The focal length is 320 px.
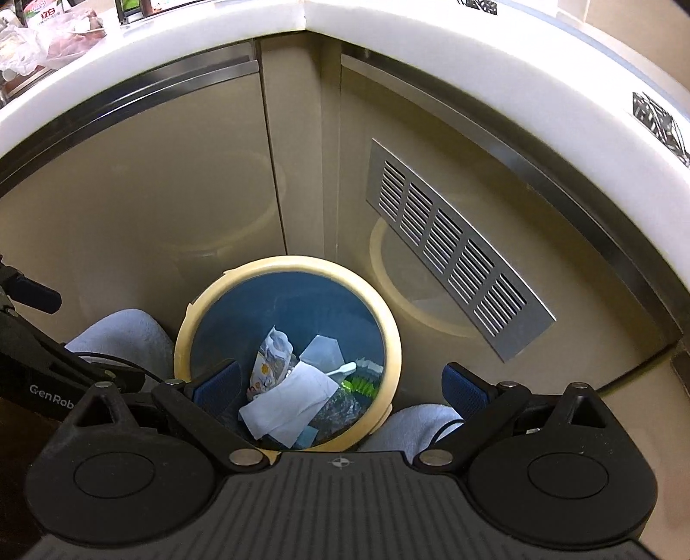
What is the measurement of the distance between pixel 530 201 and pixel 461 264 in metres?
0.106

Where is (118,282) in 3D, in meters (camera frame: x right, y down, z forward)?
(-0.318, -0.010, 0.382)

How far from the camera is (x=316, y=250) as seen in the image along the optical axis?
0.579 metres

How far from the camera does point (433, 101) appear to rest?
0.204m

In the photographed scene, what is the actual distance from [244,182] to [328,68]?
18.9 centimetres

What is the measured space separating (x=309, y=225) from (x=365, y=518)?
506mm

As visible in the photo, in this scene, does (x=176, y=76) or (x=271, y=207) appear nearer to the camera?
(x=176, y=76)

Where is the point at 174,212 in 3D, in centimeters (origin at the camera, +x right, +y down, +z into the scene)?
(-21.7, -10.1, 37.1)

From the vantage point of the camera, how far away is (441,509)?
4.2 centimetres

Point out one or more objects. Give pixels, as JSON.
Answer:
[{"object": "plastic bag", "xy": [39, 43]}]

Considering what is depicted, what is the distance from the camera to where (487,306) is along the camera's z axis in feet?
0.876

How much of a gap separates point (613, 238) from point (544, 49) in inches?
4.28

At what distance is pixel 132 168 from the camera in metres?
0.286

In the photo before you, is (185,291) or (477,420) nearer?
(477,420)

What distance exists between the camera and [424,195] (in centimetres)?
27.8

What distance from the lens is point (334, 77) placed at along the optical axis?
0.980 feet

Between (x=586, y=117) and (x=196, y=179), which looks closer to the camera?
(x=586, y=117)

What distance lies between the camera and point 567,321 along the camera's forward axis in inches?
7.34
